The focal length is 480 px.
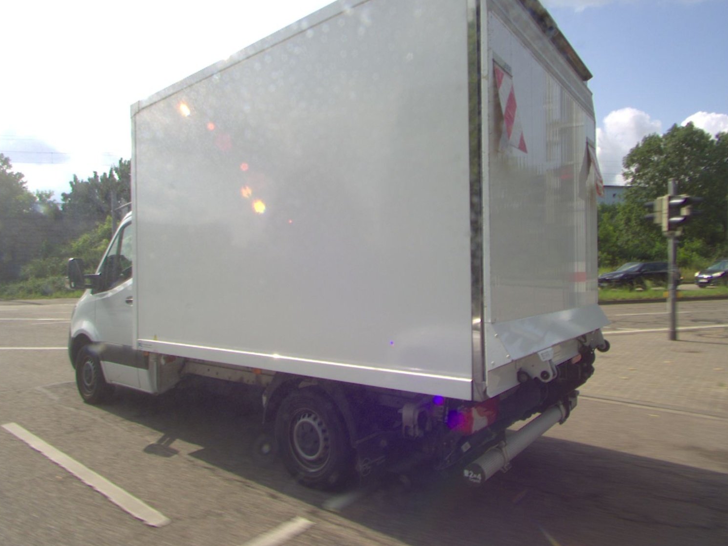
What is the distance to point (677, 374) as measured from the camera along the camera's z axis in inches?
315

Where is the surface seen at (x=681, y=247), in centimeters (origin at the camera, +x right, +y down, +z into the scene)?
(3257, -247, 5118)

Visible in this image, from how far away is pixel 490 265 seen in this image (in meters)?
2.89

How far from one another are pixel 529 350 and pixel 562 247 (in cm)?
128

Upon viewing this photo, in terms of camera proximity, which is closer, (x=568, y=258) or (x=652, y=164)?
(x=568, y=258)

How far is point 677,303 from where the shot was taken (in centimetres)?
2148

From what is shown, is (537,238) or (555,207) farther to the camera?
(555,207)

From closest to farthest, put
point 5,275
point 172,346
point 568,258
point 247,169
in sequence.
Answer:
point 247,169 < point 172,346 < point 568,258 < point 5,275

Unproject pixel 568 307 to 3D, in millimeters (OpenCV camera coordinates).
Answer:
(1739, 285, 4188)

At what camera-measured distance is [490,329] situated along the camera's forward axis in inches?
114

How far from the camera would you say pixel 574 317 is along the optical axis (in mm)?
4318

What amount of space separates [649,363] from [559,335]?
6.57 m

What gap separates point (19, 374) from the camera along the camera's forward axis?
758 cm

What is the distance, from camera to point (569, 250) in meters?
4.24

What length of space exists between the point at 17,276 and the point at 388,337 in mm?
42416

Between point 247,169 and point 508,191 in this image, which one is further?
point 247,169

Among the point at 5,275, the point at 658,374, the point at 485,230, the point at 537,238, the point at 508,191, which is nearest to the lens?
the point at 485,230

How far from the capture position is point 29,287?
3261cm

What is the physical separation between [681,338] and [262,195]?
12574mm

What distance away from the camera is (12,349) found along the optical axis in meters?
10.1

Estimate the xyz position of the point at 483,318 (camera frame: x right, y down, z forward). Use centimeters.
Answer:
(69, 25, 280)

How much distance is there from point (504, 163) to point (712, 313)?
61.9 feet

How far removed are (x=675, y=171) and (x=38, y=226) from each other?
2074 inches
